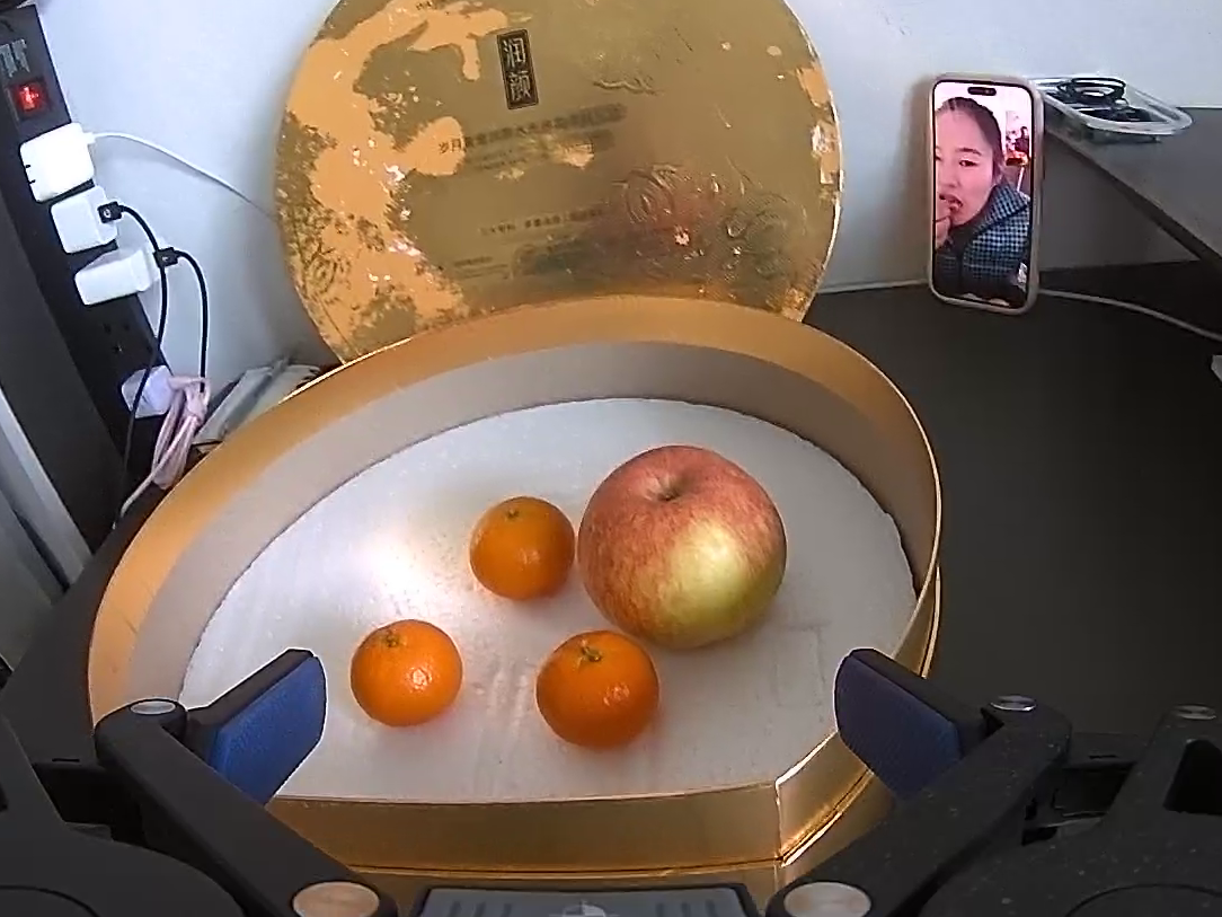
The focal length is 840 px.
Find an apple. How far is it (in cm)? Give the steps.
Position in the image: (679, 543)
Edge pixels: (589, 502), (774, 595)
Apparent span = sqrt((774 - 589)^2 + (595 - 502)^2) = 207 px
Physical span ≈ 8.1 cm
Distance from the camera = focal length * physical span / apparent span = 840 * 8.1 / 207 = 32.9 cm
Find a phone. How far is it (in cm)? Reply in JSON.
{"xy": [985, 120], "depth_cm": 49.3}
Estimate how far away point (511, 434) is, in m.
0.50
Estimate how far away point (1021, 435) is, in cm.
42.0
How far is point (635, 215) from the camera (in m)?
0.49
